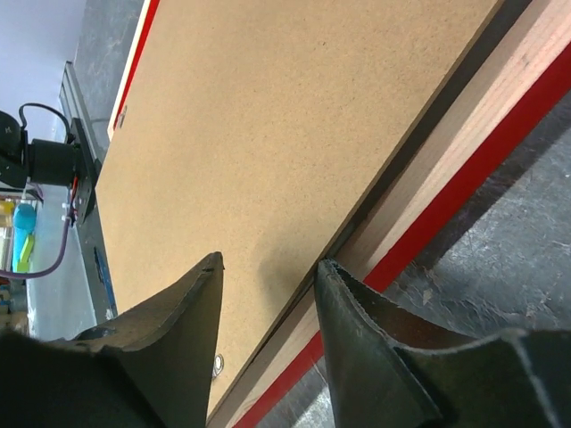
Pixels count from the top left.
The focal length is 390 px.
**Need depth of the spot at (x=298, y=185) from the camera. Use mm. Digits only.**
157

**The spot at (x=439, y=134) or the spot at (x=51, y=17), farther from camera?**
spot at (x=51, y=17)

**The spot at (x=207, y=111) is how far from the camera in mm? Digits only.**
226

